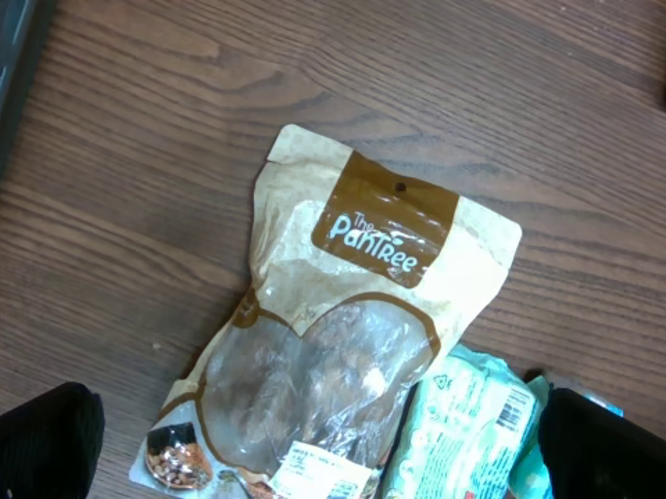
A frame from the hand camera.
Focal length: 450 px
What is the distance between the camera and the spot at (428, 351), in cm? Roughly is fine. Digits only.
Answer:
26
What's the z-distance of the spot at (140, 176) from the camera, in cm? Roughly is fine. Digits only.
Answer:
26
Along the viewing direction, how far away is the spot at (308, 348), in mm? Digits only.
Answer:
243
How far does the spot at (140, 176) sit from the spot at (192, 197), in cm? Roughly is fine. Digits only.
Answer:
3
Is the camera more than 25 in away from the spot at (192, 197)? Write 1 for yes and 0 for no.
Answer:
0
